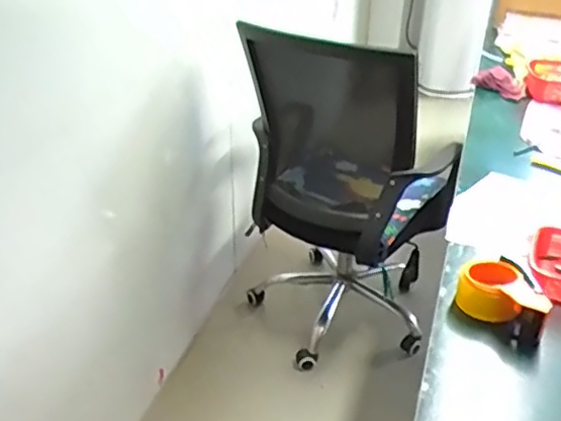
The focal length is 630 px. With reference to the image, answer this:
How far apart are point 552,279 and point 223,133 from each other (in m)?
1.192

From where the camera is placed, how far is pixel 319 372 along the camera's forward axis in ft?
6.564

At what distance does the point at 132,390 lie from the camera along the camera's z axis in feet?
4.768

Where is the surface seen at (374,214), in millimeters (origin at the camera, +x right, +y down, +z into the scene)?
(253, 10, 1711)

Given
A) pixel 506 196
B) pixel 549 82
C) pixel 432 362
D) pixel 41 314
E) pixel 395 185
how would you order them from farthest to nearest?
pixel 549 82 > pixel 395 185 > pixel 41 314 > pixel 506 196 > pixel 432 362

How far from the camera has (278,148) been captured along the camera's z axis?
1.878 metres

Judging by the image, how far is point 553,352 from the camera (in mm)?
913

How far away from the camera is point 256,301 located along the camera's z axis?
225.0 centimetres

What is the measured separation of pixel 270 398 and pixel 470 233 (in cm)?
103.0

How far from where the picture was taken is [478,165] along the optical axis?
1.400m

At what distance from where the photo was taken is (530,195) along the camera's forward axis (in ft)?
4.279

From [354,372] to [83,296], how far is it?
0.911m

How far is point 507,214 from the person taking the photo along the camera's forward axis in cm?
122.4

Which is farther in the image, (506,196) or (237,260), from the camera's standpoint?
(237,260)

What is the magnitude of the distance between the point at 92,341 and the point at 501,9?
195.8 centimetres

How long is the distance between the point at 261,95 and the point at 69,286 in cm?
69.2

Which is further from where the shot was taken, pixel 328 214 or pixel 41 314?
pixel 328 214

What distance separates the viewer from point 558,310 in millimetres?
993

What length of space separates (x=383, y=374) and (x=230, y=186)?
0.787m

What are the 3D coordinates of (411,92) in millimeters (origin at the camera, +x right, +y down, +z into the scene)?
(302, -270, 1458)

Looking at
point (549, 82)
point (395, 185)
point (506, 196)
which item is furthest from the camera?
point (549, 82)

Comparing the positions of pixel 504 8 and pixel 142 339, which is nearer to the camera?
pixel 142 339

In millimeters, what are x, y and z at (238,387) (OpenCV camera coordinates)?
(-135, 559, 2012)
